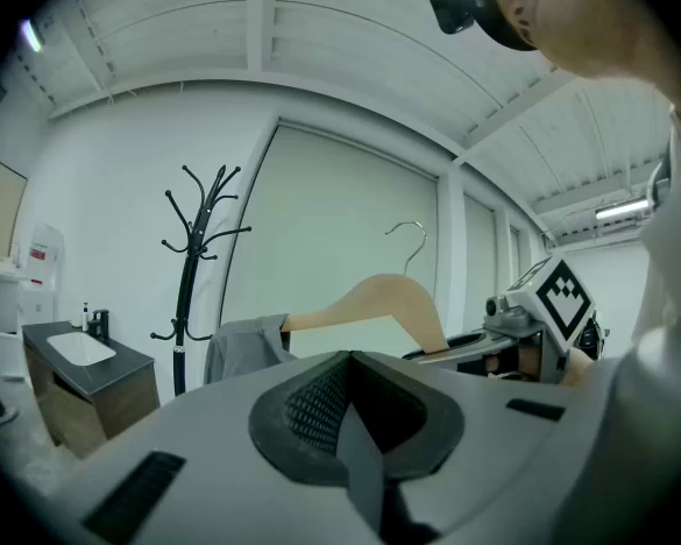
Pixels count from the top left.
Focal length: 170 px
In this image, the depth of the spot at (283, 255) is roughly 1.094 m.
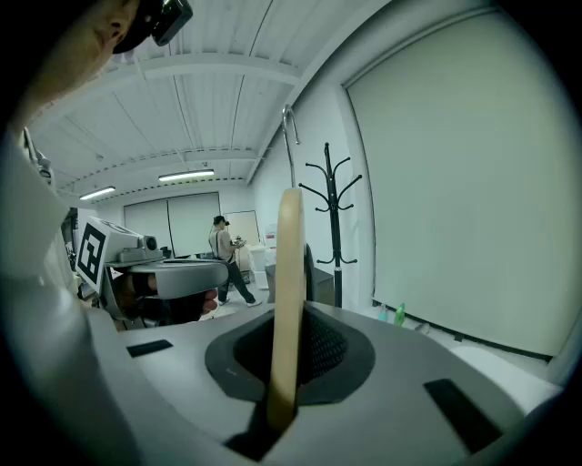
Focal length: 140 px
In this image, the depth of the spot at (319, 233) is roughly 1.435 m.
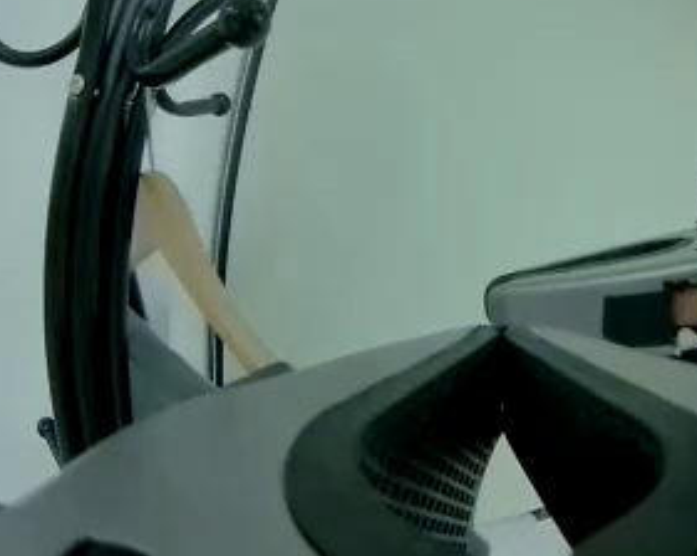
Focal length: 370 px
In this image, the depth of the spot at (442, 291) is roughly 0.738 m.
